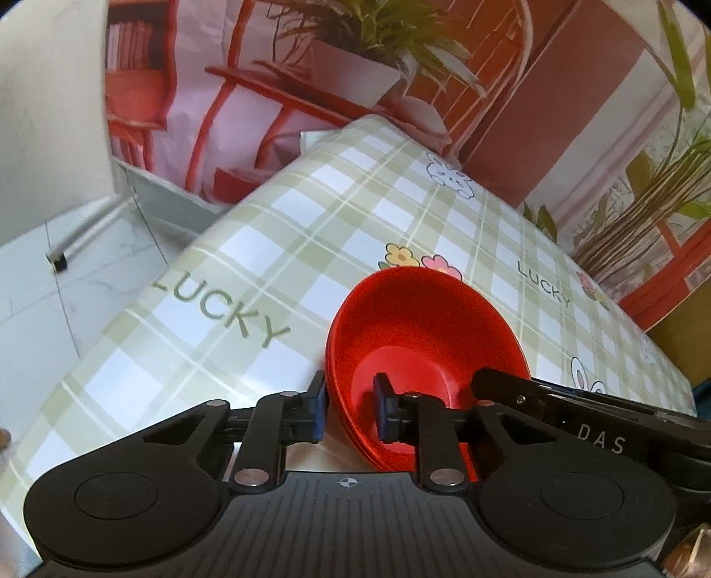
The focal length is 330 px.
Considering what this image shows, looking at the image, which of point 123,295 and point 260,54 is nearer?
point 260,54

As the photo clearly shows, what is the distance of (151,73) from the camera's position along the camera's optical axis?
406mm

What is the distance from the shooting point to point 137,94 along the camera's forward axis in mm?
439

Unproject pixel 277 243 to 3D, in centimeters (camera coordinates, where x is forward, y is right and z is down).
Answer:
(22.0, -5.1, -3.8)

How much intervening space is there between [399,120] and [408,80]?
0.067m

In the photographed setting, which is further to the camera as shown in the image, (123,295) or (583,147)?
(123,295)

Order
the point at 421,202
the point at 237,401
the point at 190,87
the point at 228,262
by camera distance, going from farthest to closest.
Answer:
the point at 190,87, the point at 421,202, the point at 228,262, the point at 237,401

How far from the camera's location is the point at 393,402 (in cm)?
10.7

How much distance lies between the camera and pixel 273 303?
0.637 feet

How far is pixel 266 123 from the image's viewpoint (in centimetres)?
46.1

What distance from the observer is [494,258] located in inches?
12.29

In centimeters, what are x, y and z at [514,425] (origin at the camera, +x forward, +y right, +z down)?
(7.9, 4.4, 3.4)

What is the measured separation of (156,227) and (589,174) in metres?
0.935

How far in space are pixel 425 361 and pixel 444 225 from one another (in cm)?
16.6

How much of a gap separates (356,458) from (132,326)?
13.9cm

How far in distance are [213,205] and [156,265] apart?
10.87 inches

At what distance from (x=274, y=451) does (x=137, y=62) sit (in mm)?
675

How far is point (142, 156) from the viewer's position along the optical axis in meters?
0.540

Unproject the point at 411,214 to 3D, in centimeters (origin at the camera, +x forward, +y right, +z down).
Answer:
(29.8, 5.4, -7.9)

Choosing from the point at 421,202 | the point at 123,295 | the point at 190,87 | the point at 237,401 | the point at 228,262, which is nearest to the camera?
the point at 237,401

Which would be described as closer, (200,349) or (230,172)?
(200,349)

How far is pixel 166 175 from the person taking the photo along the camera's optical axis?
55.2cm

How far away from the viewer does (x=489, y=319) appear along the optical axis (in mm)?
179
